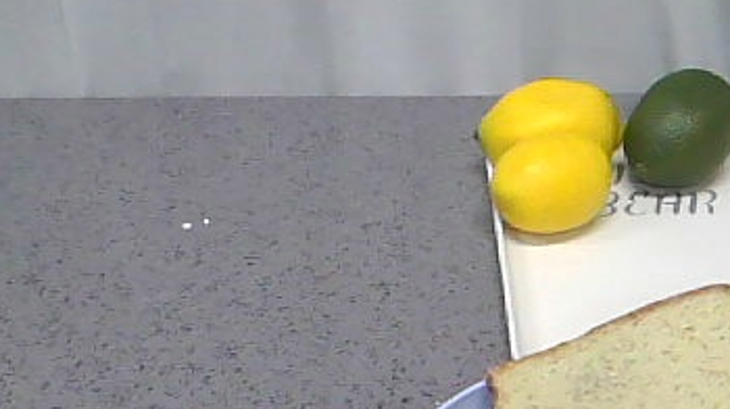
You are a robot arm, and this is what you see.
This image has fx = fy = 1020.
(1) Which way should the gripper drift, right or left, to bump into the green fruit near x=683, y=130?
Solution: right
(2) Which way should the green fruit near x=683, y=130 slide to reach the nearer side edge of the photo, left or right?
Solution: right
